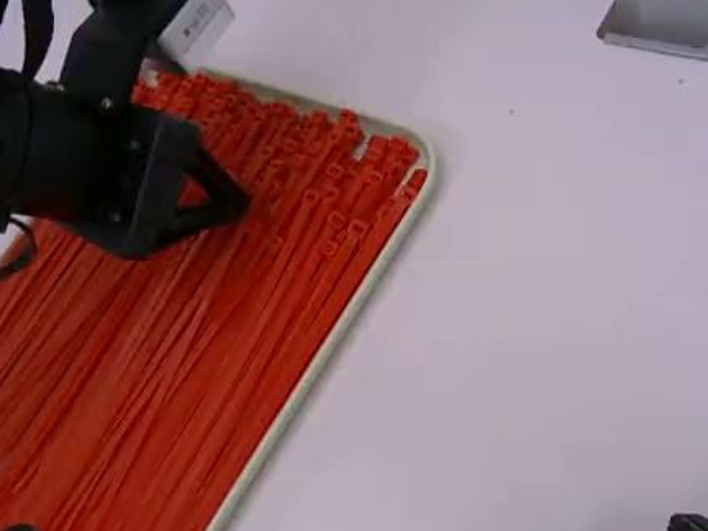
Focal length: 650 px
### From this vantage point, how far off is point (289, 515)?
~301 mm

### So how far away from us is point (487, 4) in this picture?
~406 mm

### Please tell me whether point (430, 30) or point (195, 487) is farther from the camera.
Point (430, 30)

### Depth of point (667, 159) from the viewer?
~317 mm

